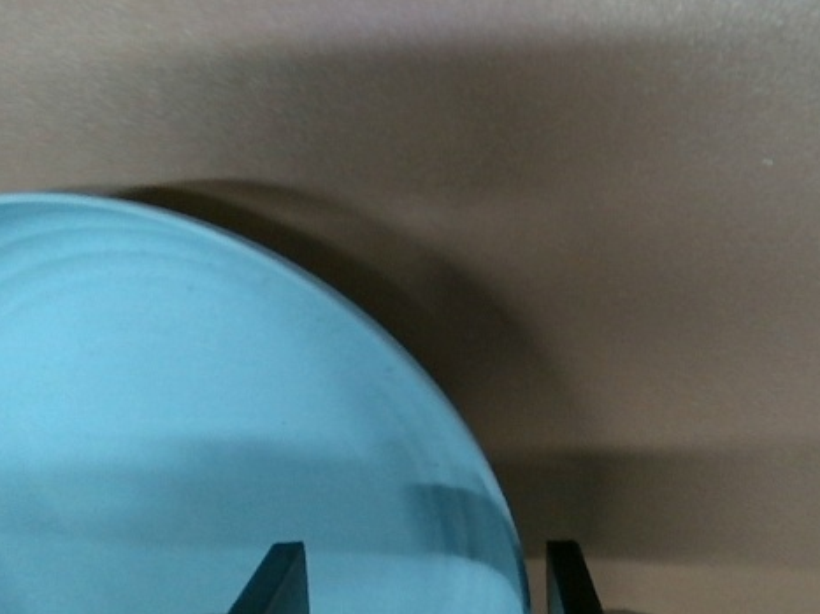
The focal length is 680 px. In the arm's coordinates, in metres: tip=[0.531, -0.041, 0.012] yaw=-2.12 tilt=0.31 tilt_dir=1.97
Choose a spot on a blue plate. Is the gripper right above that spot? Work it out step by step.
Blue plate: at (144, 402)
Spot straight below the gripper: (440, 526)
Gap right in the image ≈ -0.080 m
Gap up in the image ≈ 0.029 m
Image right, in the arm's axes = (cos(yaw), sin(yaw)) = (cos(-2.12), sin(-2.12)) = (-0.522, -0.853)
Image up, in the arm's axes = (-sin(yaw), cos(yaw)) = (0.853, -0.522)
Move = gap right * image right + gap up * image up = -0.080 * (-0.522, -0.853) + 0.029 * (0.853, -0.522) = (0.066, 0.053) m
New position = tip + move = (0.531, -0.041) + (0.066, 0.053) = (0.597, 0.012) m
Distance to move = sqrt(0.066^2 + 0.053^2) = 0.085 m
Lined up (within 0.02 m)? 0.085 >= 0.02, so no
